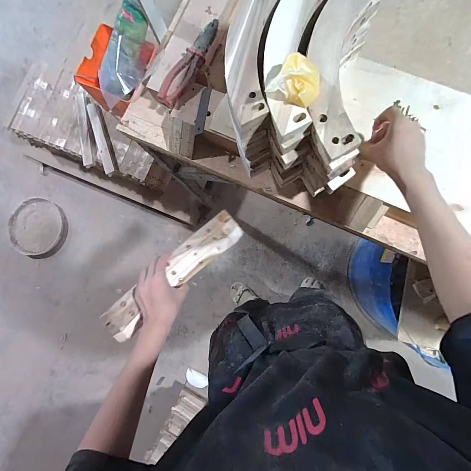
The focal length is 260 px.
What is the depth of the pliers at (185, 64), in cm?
51.3
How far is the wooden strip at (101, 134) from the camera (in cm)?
109.0
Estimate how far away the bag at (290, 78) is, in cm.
30.4
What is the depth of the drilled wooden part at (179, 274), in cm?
48.6
